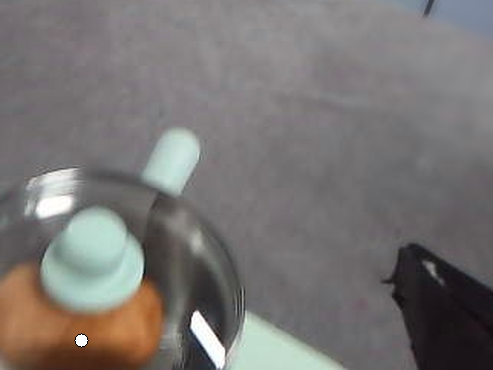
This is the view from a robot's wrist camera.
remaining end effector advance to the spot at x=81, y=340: 6.7 inches
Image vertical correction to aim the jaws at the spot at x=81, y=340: down
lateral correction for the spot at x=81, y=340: left
